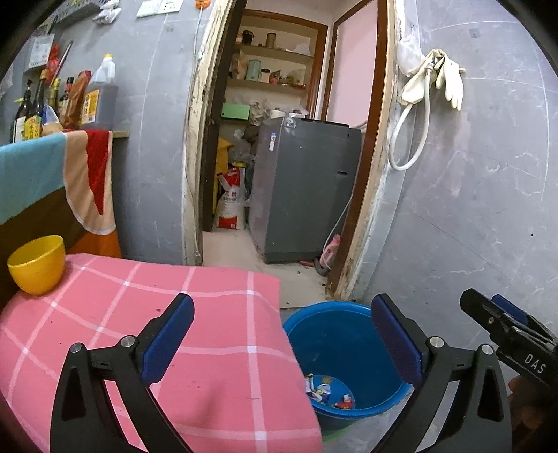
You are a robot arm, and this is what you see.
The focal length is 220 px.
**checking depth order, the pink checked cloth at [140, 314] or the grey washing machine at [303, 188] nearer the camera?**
the pink checked cloth

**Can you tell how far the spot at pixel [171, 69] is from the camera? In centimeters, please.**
44.7 cm

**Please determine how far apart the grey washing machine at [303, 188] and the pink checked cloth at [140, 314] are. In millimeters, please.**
996 mm

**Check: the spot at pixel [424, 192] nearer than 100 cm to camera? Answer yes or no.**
yes

